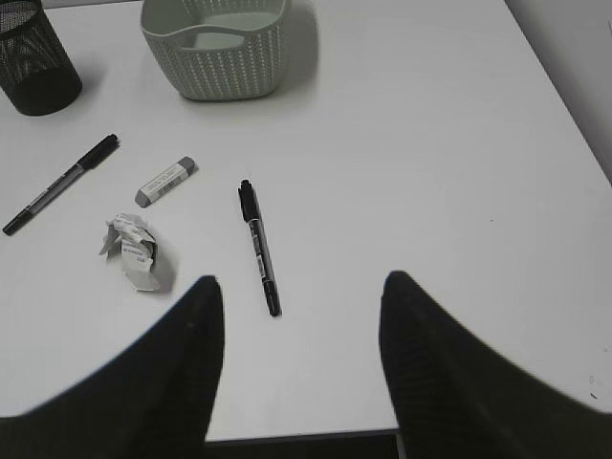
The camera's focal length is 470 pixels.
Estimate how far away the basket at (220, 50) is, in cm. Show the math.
Actual span ≈ 13.8 cm
Edge pixels: (151, 50), (288, 50)
Apparent span = 288 − 151 = 137 px
Depth = focal length × actual span / apparent span = 470 × 13.8 / 137 = 47.3 cm
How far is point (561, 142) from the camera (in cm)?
45.2
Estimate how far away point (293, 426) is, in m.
0.315
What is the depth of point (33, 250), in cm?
41.7
